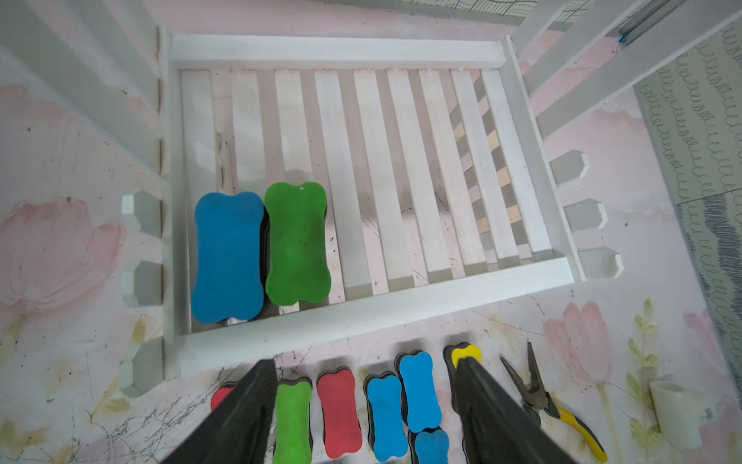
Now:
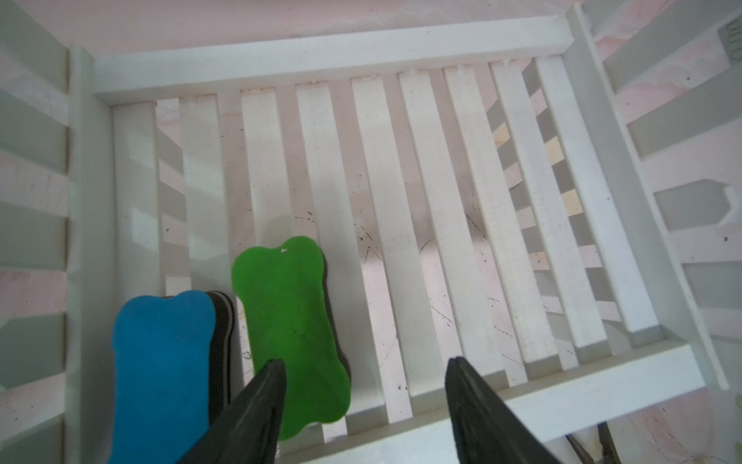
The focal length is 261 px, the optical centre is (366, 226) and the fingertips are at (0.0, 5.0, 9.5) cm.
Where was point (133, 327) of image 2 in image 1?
[209, 211]
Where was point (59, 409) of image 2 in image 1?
[159, 259]
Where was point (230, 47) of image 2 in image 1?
[269, 38]
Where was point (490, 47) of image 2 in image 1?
[450, 58]
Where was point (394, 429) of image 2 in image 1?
[376, 296]
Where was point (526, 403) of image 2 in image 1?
[463, 283]
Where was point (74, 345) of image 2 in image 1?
[168, 219]
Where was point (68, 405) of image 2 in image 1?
[165, 257]
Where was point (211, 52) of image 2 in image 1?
[256, 39]
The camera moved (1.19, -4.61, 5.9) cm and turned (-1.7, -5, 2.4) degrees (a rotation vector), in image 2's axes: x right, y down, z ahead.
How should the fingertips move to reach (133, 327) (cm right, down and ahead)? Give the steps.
Same point in image 1: (209, 211)
Lens distortion: small
With the camera's turn undone = (209, 211) rotated by (1.7, 5, -2.4) degrees = (238, 210)
Shift in y = 210 - 327 = -117 px
Pixels from centre = 210 - 226 = -16 px
Depth = (focal length * move down - pixels from centre * move ahead) / shift = (261 * (-4.61) - (-16) * 5.9) / (-117) = (-1203.21 - (-94.4)) / (-117) = -1108.81 / (-117) = 9.5 cm
Right of the camera ~ -8.5 cm
Down from the camera ~ 3.5 cm
Offset = (right, down, depth) - fingertips = (-8.5, 3.5, 9.5) - (0.0, 5.0, 9.5) = (-8.5, -1.5, 0.0) cm
Between the fingers? no
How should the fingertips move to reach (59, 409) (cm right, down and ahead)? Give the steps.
Same point in image 1: (159, 259)
Lens distortion: small
With the camera's turn undone = (159, 259) rotated by (1.7, 5, -2.4) degrees = (196, 257)
Shift in y = 257 - 409 = -152 px
Pixels from centre = 257 - 226 = 31 px
Depth = (focal length * move down - pixels from centre * move ahead) / shift = (261 * (-4.61) - 31 * 5.9) / (-152) = (-1203.21 - 182.9) / (-152) = -1386.11 / (-152) = 9.1 cm
Right of the camera ~ -10.7 cm
Down from the camera ~ 6.0 cm
Offset = (right, down, depth) - fingertips = (-10.7, 6.0, 9.1) - (0.0, 5.0, 9.5) = (-10.7, 1.0, -0.4) cm
Between the fingers? no
